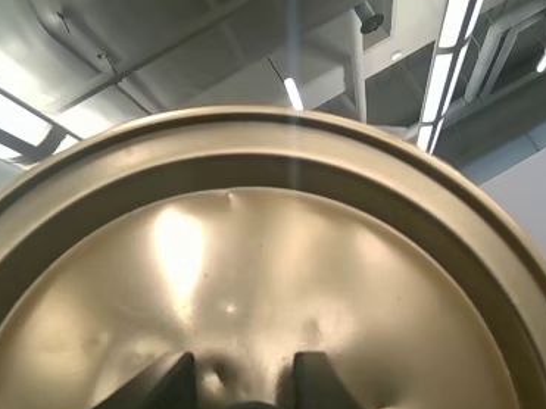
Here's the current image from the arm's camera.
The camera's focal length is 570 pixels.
Query: Tell me if the point at <493, 34> is nearer to the camera than 5 meters. Answer in JSON.
Result: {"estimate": true}
Query: What's the depth of the point at <370, 74> in this frame? Measure in meters. Answer in JSON.
Result: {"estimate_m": 2.93}
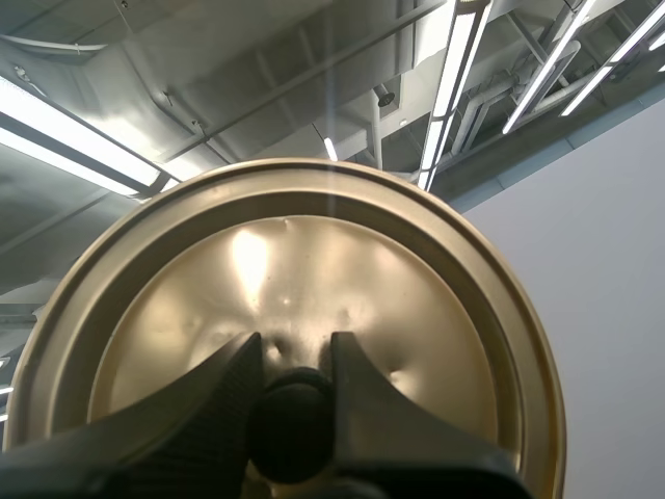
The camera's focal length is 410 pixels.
Query: Tell me if the point at <34, 212> is nearer to the camera than 3.4 meters. Answer in JSON.
Result: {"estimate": true}
Query: What's the depth of the point at <355, 98> in this frame? Measure in meters. Answer in JSON.
Result: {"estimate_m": 2.06}
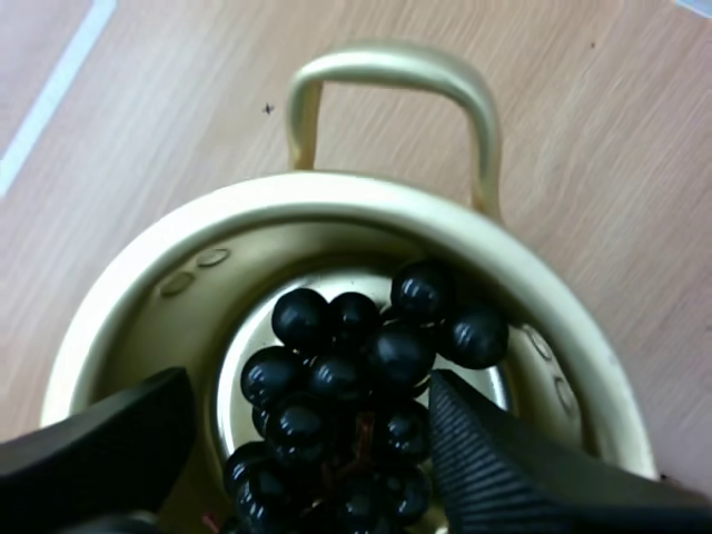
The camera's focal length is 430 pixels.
Query: Tell me if the looped handle at <388, 67> is nearer to the camera than 0.04 meters. Answer in JSON.
Result: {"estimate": false}
Query: What's the depth of the point at <181, 245> in this frame? Measure in meters. Answer in JSON.
Result: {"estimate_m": 0.12}
